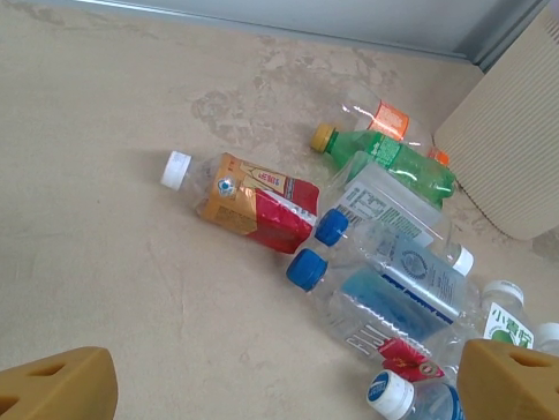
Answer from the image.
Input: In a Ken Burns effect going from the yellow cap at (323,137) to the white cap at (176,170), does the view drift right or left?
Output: left
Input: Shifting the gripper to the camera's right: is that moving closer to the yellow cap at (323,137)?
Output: yes
